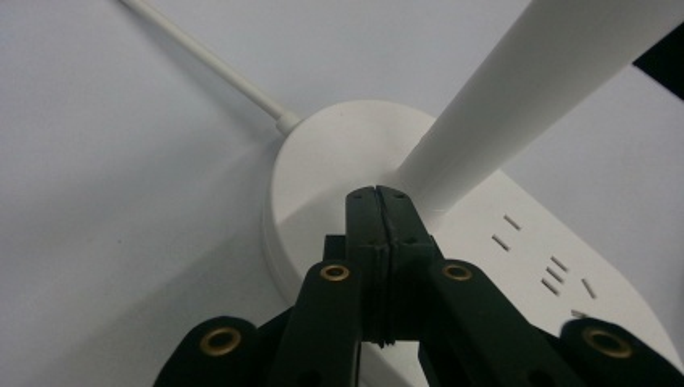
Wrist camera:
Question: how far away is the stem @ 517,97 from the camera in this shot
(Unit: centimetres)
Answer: 7.4 centimetres.

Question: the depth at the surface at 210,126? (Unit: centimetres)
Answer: That's 15.7 centimetres.

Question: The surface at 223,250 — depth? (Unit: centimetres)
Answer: Close to 13.3 centimetres.

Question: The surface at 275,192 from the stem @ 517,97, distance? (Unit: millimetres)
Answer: It comes to 76 millimetres.

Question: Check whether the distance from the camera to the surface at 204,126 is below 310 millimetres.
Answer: yep

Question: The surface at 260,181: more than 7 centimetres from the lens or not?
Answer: yep

